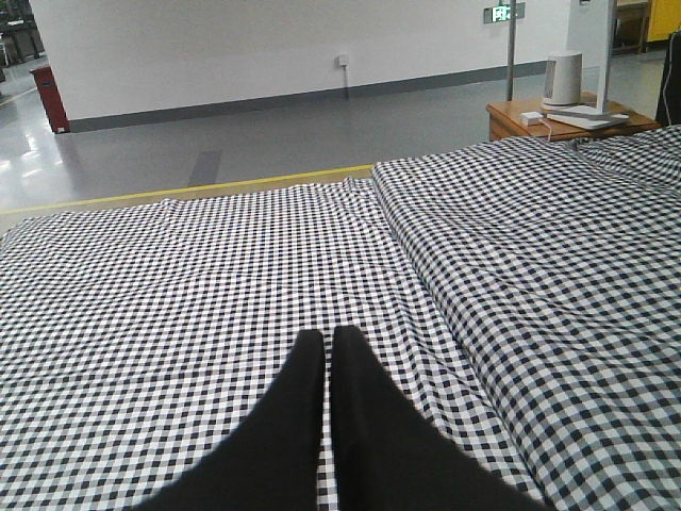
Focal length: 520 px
> In this picture, how far from the camera is the surface at (238, 138)?
~3.88 m.
> What depth does the camera see the surface at (582, 187) at?
~1.05 m.
> ok so the surface at (19, 405) and the surface at (276, 143), which one is further away from the camera in this shot
The surface at (276, 143).
> Is the distance from the camera to the surface at (451, 163) smaller than the distance from the camera to the surface at (122, 69)? True or false?
True.
> How far is it from the surface at (582, 187) over to the surface at (19, 405)?
~1.05 m.
> What depth does the camera see the surface at (64, 139) at?
~4.36 m.
